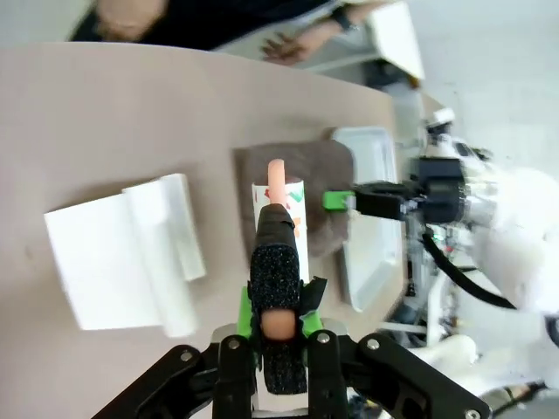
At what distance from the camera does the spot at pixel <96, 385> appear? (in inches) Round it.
~9 in

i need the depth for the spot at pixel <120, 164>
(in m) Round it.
~0.25 m

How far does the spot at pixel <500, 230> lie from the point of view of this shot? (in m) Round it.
~0.33 m

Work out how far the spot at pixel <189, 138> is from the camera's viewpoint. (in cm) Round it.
~31 cm

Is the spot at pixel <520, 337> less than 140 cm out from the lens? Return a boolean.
false

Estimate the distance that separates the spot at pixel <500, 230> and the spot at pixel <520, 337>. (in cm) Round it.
~387 cm

